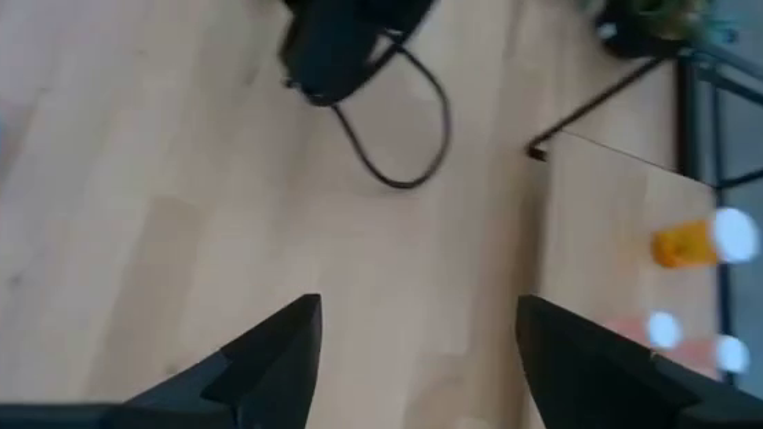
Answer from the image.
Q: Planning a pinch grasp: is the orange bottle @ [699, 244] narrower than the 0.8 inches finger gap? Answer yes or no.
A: no
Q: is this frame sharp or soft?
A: Soft and blurry overall.
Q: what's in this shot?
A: A wrist-camera view of a light wooden surface with dark gripper fingers at the bottom, a black object with a looped cable at the top, and white-capped orange and pinkish containers on the right.
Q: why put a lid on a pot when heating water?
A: It traps heat and steam, so the water boils sooner and uses less energy.
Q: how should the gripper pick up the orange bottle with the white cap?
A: Close the fingers gently around its orange body so it doesn't get crushed or roll away.
